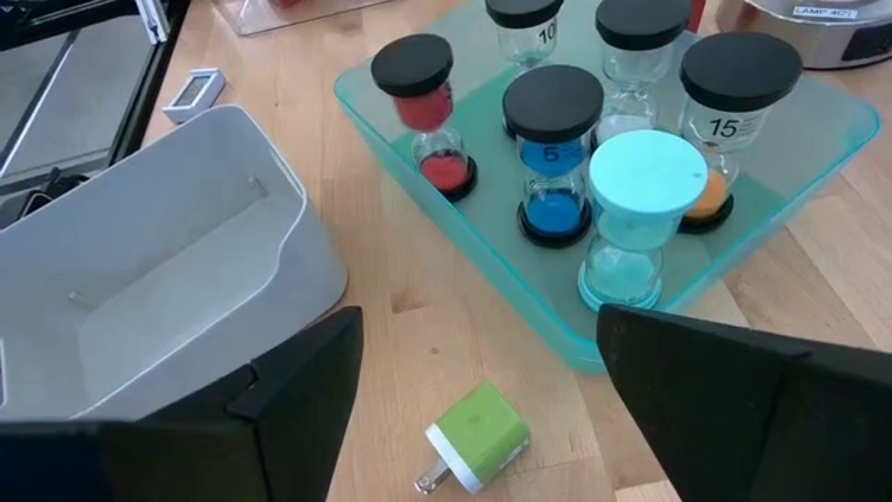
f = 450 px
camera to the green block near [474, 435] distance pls 7.9 inches
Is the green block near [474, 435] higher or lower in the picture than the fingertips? lower
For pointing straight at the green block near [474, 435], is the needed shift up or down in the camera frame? down
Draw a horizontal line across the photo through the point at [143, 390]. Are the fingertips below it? no
